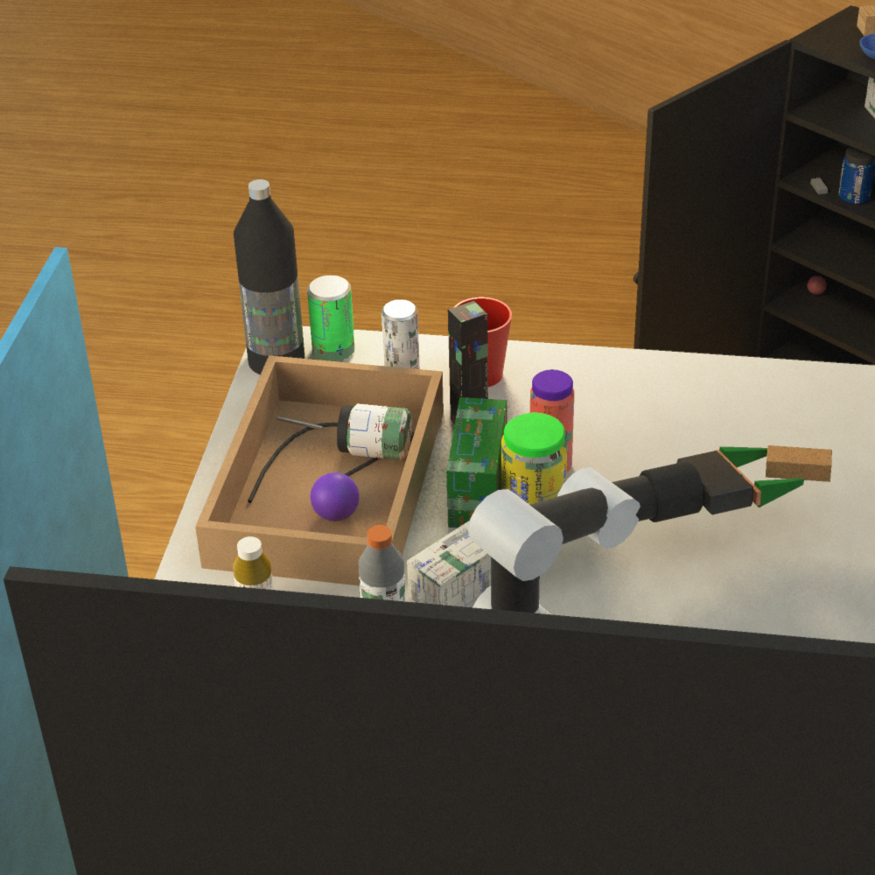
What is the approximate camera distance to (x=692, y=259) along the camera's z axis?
12.322 ft

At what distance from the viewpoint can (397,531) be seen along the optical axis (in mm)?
2277

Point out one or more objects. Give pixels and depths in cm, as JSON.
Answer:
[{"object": "can", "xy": [331, 318], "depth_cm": 261.3}, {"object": "jar", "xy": [534, 457], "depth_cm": 227.4}]

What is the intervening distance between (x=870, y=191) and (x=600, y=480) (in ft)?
5.81

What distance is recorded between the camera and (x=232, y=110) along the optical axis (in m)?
5.21

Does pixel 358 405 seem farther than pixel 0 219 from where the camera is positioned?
No

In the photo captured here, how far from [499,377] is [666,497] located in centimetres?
46.1

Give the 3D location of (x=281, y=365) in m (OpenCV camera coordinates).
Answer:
(-0.229, -0.106, 2.551)

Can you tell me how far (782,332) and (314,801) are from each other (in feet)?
8.23

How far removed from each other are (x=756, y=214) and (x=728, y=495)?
68.48 inches

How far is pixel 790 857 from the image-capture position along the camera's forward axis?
189.2cm

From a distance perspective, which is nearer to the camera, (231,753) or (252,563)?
(231,753)

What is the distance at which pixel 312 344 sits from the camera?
2.67 metres

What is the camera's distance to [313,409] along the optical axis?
257.6cm

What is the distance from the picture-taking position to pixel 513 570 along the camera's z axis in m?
1.96

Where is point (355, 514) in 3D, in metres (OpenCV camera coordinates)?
(-0.113, 0.105, 2.392)

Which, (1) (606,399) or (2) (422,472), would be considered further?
(1) (606,399)

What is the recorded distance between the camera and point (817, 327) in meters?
3.97
